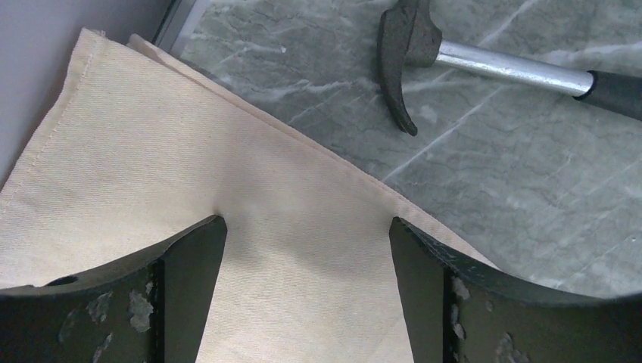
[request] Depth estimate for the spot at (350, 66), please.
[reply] 13.7 cm
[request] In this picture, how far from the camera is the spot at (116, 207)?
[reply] 14.8 cm
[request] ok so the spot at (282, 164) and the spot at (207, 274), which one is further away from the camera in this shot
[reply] the spot at (282, 164)
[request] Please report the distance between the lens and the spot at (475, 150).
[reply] 14.5 cm
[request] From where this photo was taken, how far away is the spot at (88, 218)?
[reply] 15.0 cm
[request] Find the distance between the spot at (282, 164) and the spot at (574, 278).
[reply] 15.4 cm
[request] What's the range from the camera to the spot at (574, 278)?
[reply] 16.0 cm
